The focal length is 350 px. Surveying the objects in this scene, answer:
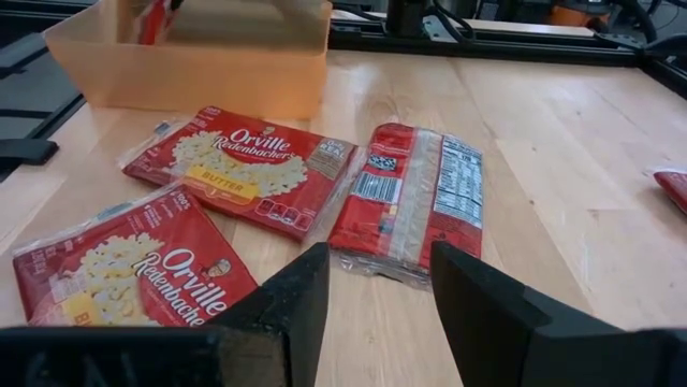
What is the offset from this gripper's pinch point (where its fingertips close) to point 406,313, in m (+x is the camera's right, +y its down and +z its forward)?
(0.025, 0.051, 0.097)

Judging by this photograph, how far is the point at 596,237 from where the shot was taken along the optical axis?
262 mm

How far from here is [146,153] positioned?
11.03 inches

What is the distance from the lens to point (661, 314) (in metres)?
0.217

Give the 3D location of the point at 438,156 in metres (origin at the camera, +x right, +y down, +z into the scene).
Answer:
(0.078, -0.034, 0.296)

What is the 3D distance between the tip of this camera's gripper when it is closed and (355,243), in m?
0.118

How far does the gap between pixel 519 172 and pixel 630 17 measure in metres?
3.402

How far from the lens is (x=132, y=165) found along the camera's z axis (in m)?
0.272

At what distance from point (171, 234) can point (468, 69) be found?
42.2cm

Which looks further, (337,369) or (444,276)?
(337,369)

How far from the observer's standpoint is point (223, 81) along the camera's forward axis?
0.319 meters

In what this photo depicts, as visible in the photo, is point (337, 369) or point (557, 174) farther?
point (557, 174)

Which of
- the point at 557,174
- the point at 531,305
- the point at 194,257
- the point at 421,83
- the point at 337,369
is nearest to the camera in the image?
the point at 531,305

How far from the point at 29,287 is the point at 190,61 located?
0.208 m

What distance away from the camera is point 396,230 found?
9.26 inches

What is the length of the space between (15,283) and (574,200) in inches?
15.69

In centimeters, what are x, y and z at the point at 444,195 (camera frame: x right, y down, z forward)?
(7.4, -0.1, 26.2)

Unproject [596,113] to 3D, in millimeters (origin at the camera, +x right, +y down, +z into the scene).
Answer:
(295, -97, 407)

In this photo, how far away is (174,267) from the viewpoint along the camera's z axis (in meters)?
0.203

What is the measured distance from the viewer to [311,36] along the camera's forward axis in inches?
17.85

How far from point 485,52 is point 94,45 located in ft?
1.542

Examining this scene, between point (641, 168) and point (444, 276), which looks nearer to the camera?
point (444, 276)

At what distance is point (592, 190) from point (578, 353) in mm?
315

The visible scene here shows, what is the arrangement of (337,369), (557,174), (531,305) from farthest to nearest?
(557,174)
(337,369)
(531,305)

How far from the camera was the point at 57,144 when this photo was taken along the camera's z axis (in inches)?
11.45

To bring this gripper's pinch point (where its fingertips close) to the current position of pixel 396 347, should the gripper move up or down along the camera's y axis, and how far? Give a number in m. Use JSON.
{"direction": "down", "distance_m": 0.065}

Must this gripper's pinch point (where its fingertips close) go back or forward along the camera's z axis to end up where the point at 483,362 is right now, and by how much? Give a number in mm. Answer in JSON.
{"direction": "back", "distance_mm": 36}
